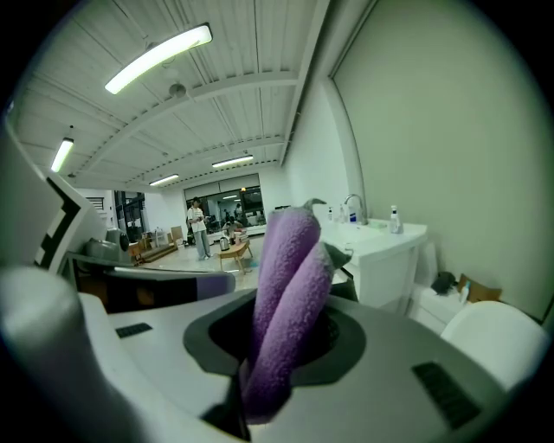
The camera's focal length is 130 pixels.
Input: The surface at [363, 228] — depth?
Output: Looking through the camera, the surface at [363, 228] is about 35.2 in away.
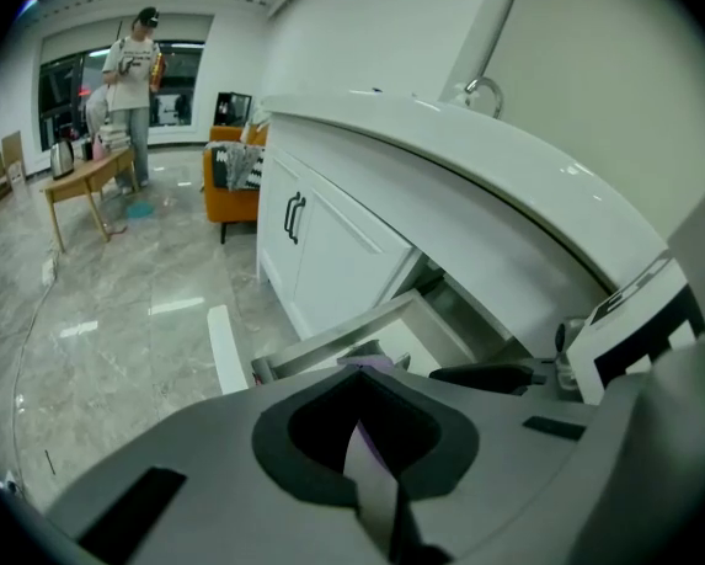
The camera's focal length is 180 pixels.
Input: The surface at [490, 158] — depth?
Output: Looking through the camera, the surface at [490, 158] is about 3.9 in away.
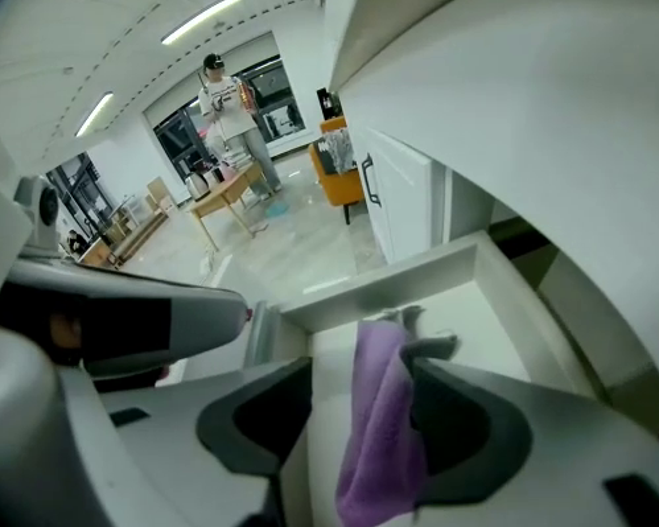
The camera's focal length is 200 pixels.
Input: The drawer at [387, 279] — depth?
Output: Looking through the camera, the drawer at [387, 279] is about 6.9 in away.
